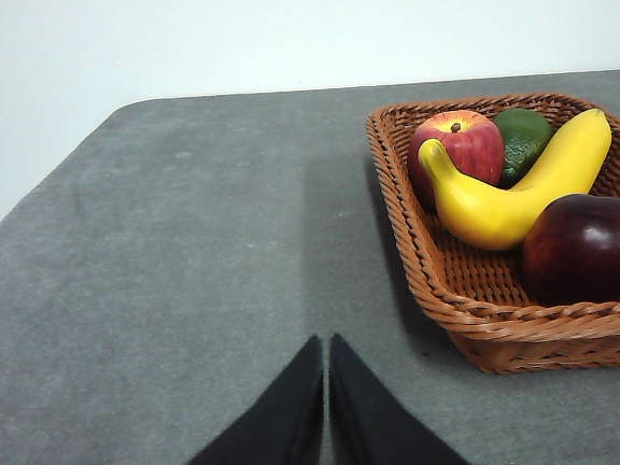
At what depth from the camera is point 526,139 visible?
14.67 inches

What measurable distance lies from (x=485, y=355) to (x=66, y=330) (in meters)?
0.252

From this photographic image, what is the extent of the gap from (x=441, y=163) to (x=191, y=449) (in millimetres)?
204

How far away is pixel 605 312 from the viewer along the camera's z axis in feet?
0.678

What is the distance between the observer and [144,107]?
0.701m

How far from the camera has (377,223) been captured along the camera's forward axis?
0.395 metres

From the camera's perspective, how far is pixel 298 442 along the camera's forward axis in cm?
8.3

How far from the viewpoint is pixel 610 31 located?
0.673 meters

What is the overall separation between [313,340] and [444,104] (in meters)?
0.363

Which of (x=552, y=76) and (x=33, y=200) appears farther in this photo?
(x=552, y=76)

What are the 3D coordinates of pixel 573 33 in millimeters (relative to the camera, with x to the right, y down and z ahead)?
(368, -278, 674)

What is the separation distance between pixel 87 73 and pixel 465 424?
0.671 m

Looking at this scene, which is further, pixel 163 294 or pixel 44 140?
pixel 44 140

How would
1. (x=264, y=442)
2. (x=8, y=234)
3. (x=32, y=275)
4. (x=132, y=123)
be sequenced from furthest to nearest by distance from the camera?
(x=132, y=123)
(x=8, y=234)
(x=32, y=275)
(x=264, y=442)

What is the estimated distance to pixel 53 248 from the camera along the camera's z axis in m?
0.399

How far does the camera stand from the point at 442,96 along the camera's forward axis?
2.137 feet

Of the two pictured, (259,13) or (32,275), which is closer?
(32,275)

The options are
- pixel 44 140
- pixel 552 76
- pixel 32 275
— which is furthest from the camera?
pixel 44 140

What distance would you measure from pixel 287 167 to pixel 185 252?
159mm

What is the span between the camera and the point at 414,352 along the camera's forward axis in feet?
0.905

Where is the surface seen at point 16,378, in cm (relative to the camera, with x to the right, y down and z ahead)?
(-16.6, 8.3, 28.4)

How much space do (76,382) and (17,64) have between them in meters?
0.575

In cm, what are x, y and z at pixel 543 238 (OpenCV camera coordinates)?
(13.1, 0.3, 27.1)
